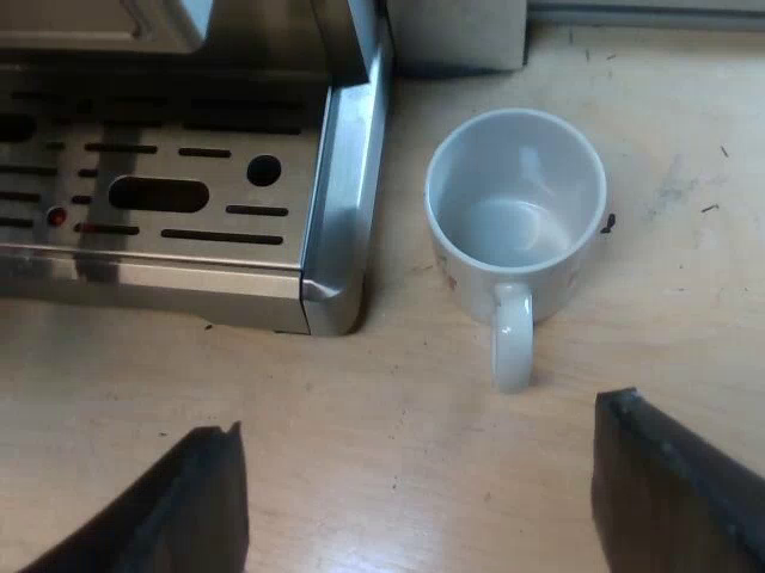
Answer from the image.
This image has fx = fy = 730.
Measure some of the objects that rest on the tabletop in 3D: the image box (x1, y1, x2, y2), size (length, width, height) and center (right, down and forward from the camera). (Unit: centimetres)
white ceramic mug: [424, 109, 607, 392], [11.6, 8.0, 9.4], [5.8, -1.3, 37.0] cm

